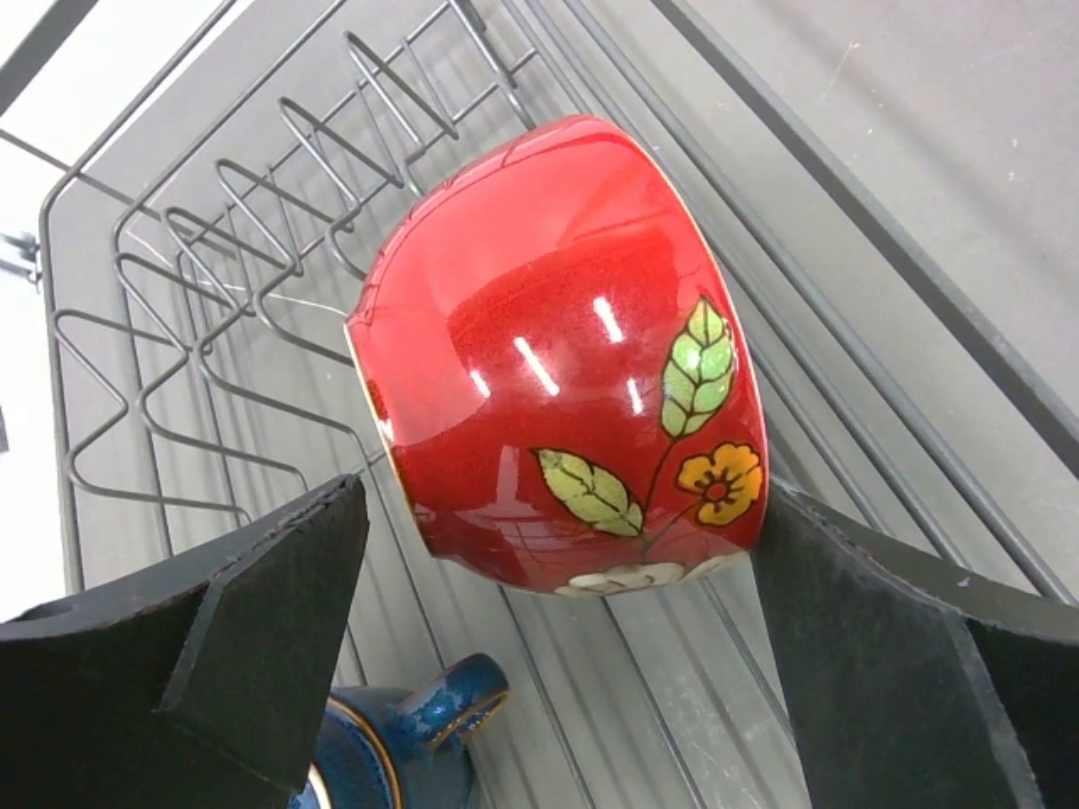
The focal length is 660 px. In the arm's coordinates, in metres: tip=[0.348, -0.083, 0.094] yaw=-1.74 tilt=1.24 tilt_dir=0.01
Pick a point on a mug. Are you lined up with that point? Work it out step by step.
Mug: at (545, 336)
Where the gripper would land, going straight down: (552, 490)
Offset right in the image ≈ 0.025 m
Offset up in the image ≈ 0.012 m
Image right, in the arm's axes = (cos(yaw), sin(yaw)) = (cos(-1.74), sin(-1.74)) = (-0.168, -0.986)
Image up, in the arm's axes = (-sin(yaw), cos(yaw)) = (0.986, -0.168)
Move = offset right × image right + offset up × image up = 0.025 × (-0.168, -0.986) + 0.012 × (0.986, -0.168) = (0.008, -0.027) m
New position = tip + move = (0.348, -0.083) + (0.008, -0.027) = (0.356, -0.110) m
Length of the move = √(0.008² + (-0.027)²) = 0.028 m
Lined up (within 0.02 m)? 0.028 ≥ 0.02, so no
